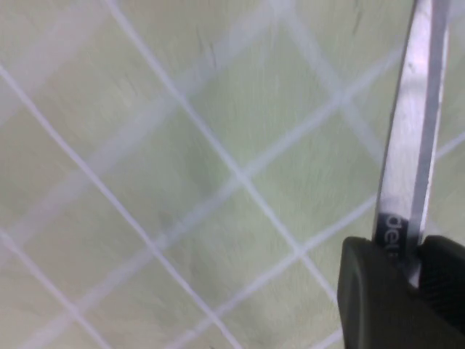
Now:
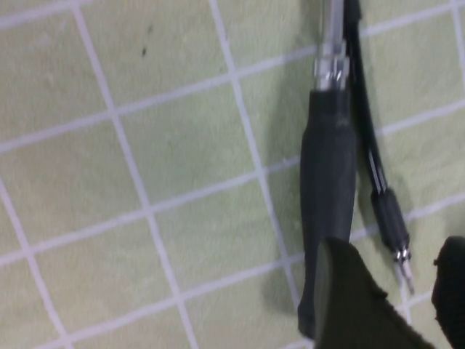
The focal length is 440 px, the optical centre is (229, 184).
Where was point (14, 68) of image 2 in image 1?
[238, 102]
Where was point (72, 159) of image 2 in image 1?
[308, 162]
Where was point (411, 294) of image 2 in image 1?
out of view
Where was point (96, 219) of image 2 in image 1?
[346, 208]
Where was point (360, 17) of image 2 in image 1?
out of view
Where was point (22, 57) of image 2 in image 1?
[242, 90]
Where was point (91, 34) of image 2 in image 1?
[292, 46]
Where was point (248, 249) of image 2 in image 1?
out of view
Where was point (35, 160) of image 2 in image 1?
[278, 173]
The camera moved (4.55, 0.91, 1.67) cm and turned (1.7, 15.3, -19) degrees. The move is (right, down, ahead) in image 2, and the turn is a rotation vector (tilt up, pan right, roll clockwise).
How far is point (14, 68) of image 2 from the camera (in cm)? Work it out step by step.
Same point in image 1: (238, 102)
Lens distortion: small
Without the rotation = (238, 102) rotated by (-1.7, -15.3, 19) degrees = (146, 101)
Disparity in x = 146 - 14 = 132 px
Pixels from centre = 146 - 229 = -83 px
Depth = (focal length * move right - pixels from centre * move ahead) / disparity = (440 * 4.55 - (-83) * 1.67) / 132 = (2002 - (-138.61)) / 132 = 2140.61 / 132 = 16.2 cm
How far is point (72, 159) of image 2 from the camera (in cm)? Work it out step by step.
Same point in image 1: (308, 162)
Lens distortion: small
Without the rotation = (308, 162) rotated by (-1.7, -15.3, 19) degrees = (192, 182)
Disparity in x = 192 - 72 = 120 px
Pixels from centre = 192 - 229 = -37 px
Depth = (focal length * move right - pixels from centre * move ahead) / disparity = (440 * 4.55 - (-37) * 1.67) / 120 = (2002 - (-61.79)) / 120 = 2063.79 / 120 = 17.2 cm
